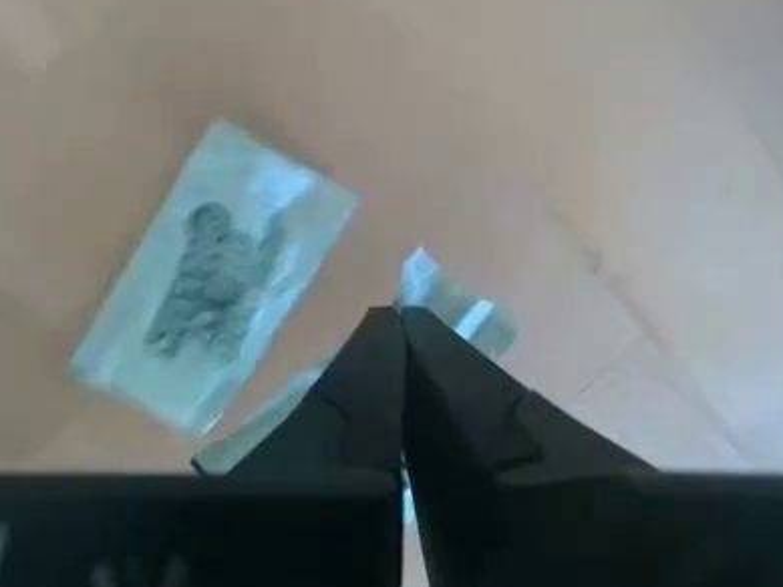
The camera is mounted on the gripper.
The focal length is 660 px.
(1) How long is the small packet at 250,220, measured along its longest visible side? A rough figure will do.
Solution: 0.06 m
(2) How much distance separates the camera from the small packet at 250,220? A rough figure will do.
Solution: 0.13 m
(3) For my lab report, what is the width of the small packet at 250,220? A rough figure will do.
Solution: 0.03 m
